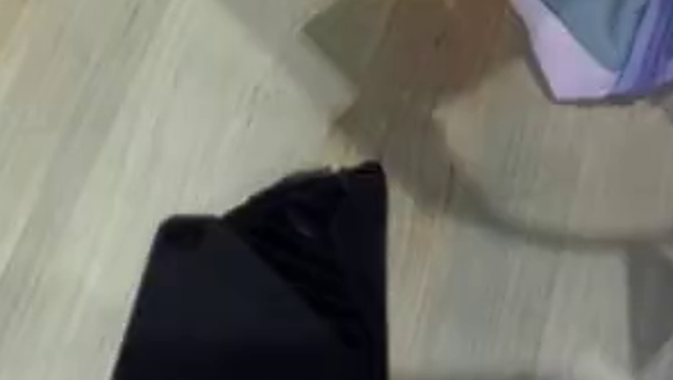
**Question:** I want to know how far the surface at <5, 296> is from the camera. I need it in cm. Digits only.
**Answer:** 31.7

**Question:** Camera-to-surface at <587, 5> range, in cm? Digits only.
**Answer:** 29.5

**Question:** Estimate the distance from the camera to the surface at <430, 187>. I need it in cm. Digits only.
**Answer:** 32.3

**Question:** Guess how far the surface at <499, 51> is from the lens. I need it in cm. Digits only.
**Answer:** 33.9

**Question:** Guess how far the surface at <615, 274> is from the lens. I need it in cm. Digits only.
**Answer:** 31.1

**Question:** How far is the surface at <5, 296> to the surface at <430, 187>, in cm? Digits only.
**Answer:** 16.3

